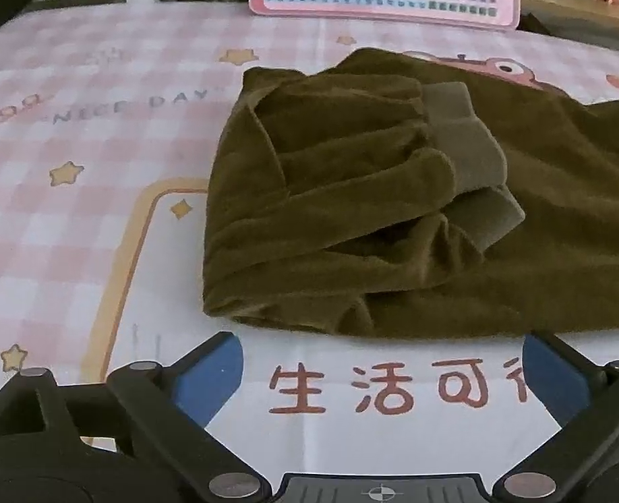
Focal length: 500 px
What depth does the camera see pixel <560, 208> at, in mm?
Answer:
The camera is 274 mm from pixel <560, 208>.
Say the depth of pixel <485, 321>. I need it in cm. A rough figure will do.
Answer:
23 cm, roughly.
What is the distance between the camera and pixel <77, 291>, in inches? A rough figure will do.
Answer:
The camera is 10 in from pixel <77, 291>.
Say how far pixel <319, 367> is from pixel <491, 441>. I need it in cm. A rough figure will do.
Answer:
I'd say 8 cm.
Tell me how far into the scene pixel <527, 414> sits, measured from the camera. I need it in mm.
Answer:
Depth: 204 mm.
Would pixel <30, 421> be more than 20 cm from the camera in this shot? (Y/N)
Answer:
N
